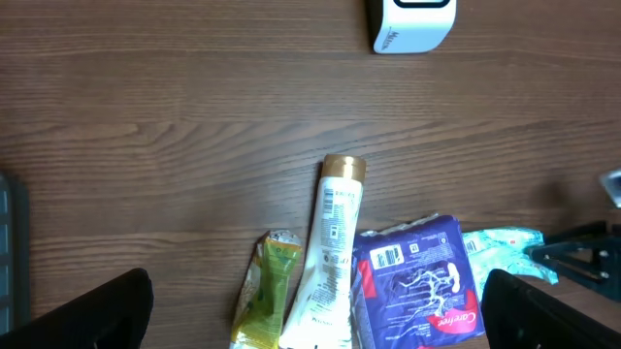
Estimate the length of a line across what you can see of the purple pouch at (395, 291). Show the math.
Physical size ≈ 12.7 cm
Endpoints: (352, 301), (472, 274)
Size in the image = √((472 - 352)² + (301 - 274)²) = 123 px
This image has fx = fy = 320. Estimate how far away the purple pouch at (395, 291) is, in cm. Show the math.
Depth = focal length · physical size / size in the image = 320 · 12.7 / 123 = 33.0 cm
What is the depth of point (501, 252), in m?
0.366
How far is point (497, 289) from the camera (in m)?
0.086
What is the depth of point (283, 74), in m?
0.389
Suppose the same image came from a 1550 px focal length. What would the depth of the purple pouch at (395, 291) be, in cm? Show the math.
Depth = focal length · physical size / size in the image = 1550 · 12.7 / 123 = 160.0 cm
